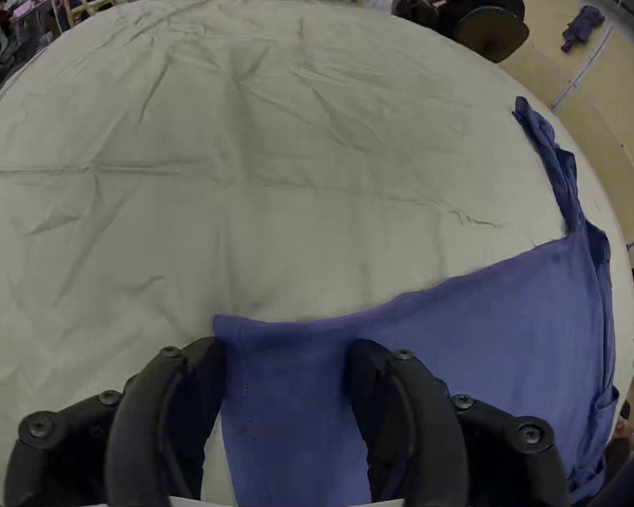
Quick sanity check: the spot at column 331, row 69 more than 40cm out from the camera?
No
Give me the range from the camera to the spot at column 127, row 102. In cm, please. Leave out the unit.
12.9
Would you say the spot at column 388, row 177 sits under 10cm away from the camera?
No
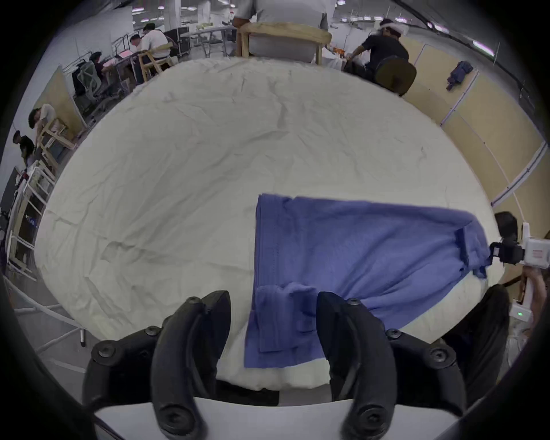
Quick sanity check: the spot at column 147, row 227 more than 10cm out from the camera?
Yes
Give me the range from the camera to the spot at column 256, row 336. In cm, please. Leave out the unit.
12.1
Would you say the spot at column 184, row 109 sits under 20cm away from the camera?
No
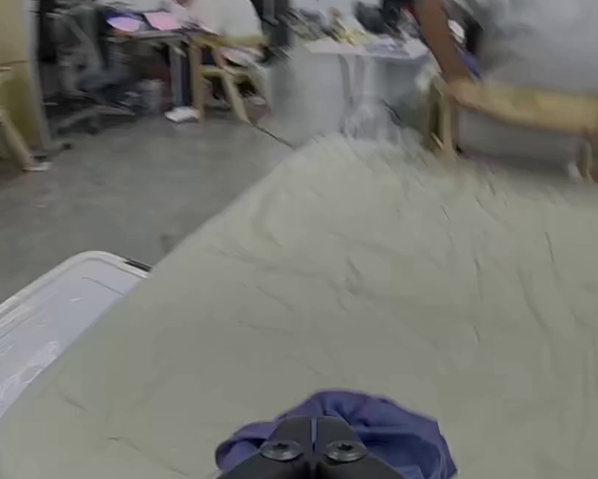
Quick sanity check: the spot at column 216, row 303 more than 100cm out from the camera?
No
Give me the range from the camera to the spot at column 88, row 242. In cm, please. Leave out the unit.
167.1
Would you say the spot at column 242, row 134 sits under 600cm away from the camera?
Yes
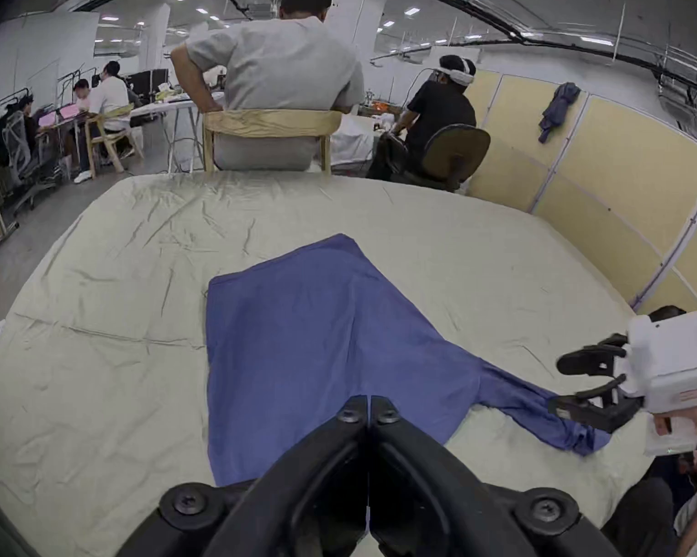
Quick sanity check: the spot at column 462, row 472 more than 10cm out from the camera?
No
Give me the range from the camera to the spot at column 430, row 210. In cm, please. Leave out the unit.
81.1
Would you say the spot at column 279, row 94 sits under 140cm away from the camera?
Yes
